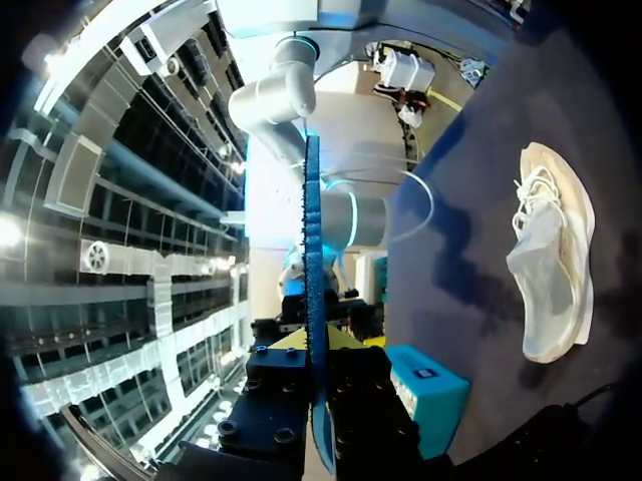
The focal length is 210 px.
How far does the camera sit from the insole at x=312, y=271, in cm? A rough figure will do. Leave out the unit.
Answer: 8
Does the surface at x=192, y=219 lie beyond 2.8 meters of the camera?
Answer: yes
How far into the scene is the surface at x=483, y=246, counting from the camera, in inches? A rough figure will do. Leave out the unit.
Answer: 14
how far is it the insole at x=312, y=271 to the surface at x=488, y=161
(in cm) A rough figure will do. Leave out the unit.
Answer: 46
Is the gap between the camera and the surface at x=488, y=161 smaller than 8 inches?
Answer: no
